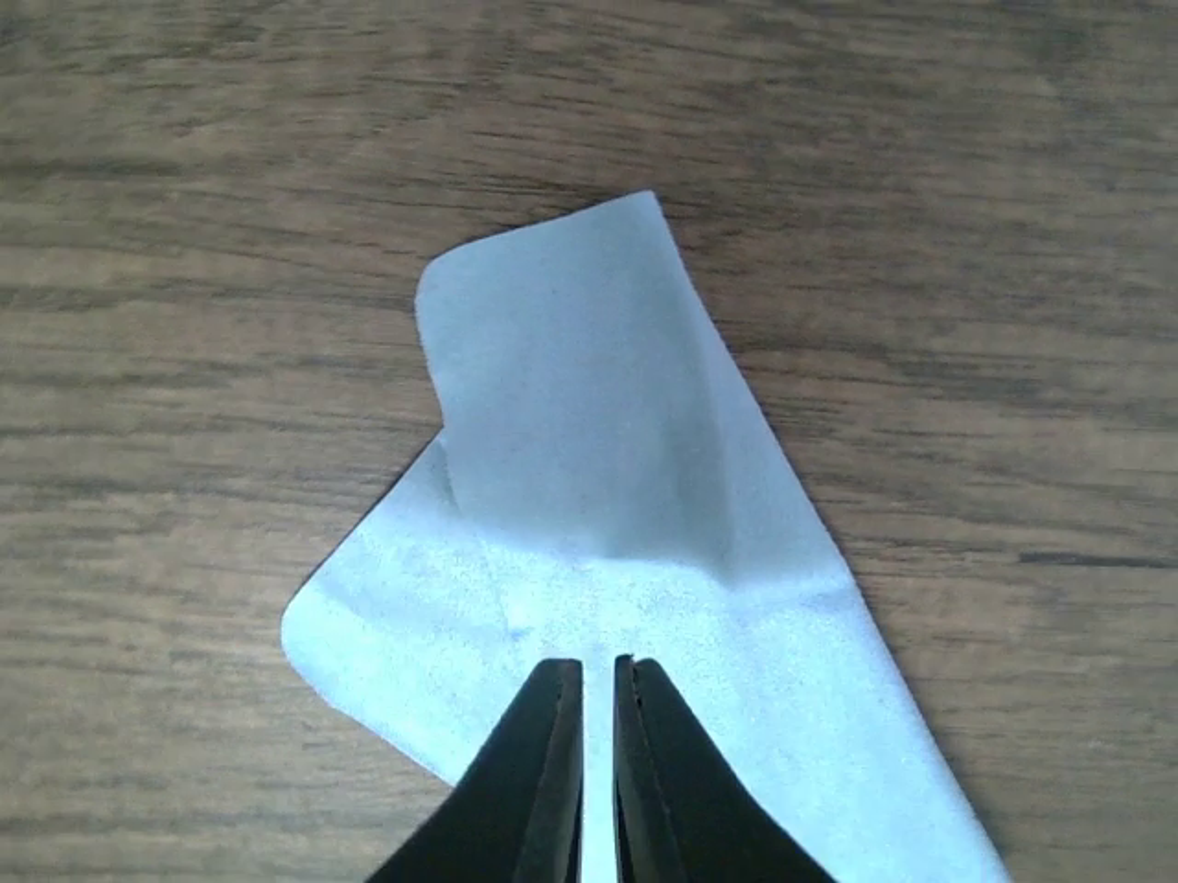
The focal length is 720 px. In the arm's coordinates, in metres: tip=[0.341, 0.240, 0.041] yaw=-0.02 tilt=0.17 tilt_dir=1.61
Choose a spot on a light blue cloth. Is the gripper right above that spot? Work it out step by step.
Light blue cloth: pixel (608, 504)
Where the gripper would land: (599, 604)
Gap right in the picture ≈ 0.001 m
Gap up in the picture ≈ 0.018 m
Picture right, in the arm's axes = (cos(yaw), sin(yaw)) = (cos(-0.02), sin(-0.02)) = (1.000, -0.020)
Picture up, in the arm's axes = (-sin(yaw), cos(yaw)) = (0.020, 1.000)
Move = gap right * picture right + gap up * picture up = 0.001 * (1.000, -0.020) + 0.018 * (0.020, 1.000) = (0.001, 0.018) m
Goal = tip + move = (0.341, 0.240) + (0.001, 0.018) = (0.342, 0.258) m
Distance to move = sqrt(0.001^2 + 0.018^2) = 0.018 m
Lined up (within 0.02 m)? 0.018 < 0.02, so yes
